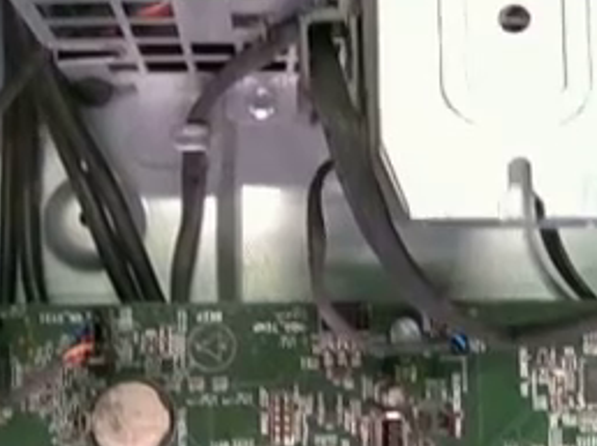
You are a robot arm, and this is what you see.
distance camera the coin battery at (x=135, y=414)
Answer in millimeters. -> about 227 millimeters
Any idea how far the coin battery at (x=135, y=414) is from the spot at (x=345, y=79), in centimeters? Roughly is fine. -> about 10 centimeters
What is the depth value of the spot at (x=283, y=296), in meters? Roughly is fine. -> about 0.25 meters
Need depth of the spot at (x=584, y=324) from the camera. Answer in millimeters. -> about 231 millimeters
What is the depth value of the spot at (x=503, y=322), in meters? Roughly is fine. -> about 0.24 meters
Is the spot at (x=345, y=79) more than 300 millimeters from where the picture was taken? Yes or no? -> no
